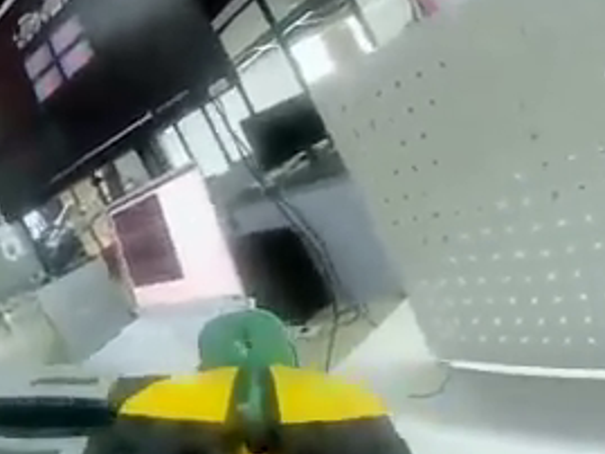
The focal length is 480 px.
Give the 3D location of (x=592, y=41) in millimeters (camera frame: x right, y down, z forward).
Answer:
(200, -113, 260)

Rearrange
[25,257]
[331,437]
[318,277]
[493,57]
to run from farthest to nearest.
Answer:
[25,257] > [318,277] > [493,57] > [331,437]

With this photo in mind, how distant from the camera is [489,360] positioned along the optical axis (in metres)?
0.492

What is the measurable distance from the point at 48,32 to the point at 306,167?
249.7 cm

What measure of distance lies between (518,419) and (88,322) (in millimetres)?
4078

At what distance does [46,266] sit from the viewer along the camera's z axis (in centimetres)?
498.8

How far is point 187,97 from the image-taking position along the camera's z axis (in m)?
0.596

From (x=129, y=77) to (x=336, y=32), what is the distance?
4.016m

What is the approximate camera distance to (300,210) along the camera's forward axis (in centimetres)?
281.6

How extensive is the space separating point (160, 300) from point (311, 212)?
6.387 feet

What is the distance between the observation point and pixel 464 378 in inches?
20.23

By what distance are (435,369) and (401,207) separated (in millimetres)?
225

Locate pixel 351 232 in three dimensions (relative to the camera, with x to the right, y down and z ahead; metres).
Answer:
(0.284, 0.036, 2.731)

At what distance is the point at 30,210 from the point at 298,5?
419.5 cm

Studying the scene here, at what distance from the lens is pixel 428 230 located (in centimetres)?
46.4

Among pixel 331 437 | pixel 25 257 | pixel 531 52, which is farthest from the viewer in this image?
pixel 25 257

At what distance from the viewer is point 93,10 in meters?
0.589

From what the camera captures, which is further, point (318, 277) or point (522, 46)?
point (318, 277)

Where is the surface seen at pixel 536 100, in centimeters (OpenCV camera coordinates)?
(17.6, -8.6, 31.5)

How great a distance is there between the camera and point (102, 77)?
2.056 feet

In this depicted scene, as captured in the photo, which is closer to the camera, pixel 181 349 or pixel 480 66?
pixel 480 66

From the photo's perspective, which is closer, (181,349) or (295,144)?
(181,349)

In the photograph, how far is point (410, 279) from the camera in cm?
52.2
